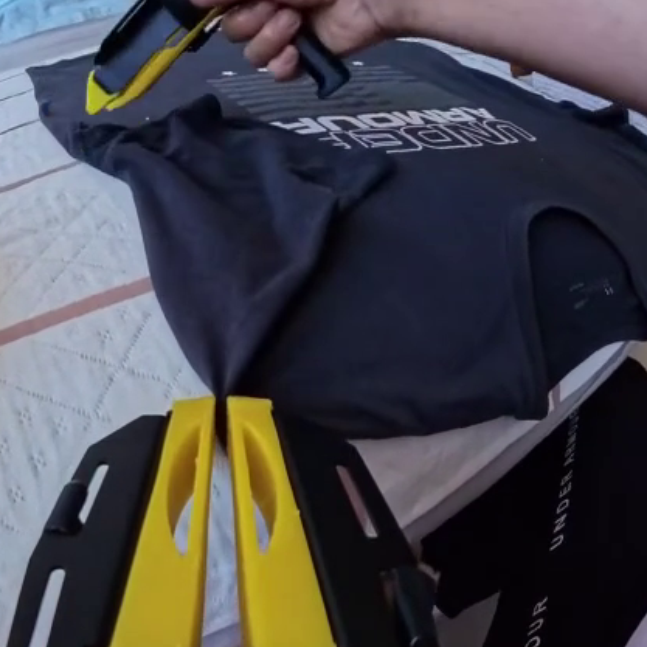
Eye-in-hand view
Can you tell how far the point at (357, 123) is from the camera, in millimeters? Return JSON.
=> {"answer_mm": 401}
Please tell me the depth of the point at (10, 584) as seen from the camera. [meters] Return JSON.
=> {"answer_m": 0.111}
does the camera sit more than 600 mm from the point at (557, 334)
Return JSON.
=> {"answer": false}
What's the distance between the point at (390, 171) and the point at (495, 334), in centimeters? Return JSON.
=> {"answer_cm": 15.0}
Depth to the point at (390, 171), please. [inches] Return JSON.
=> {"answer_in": 13.0}
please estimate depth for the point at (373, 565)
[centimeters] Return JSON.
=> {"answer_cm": 7.3}
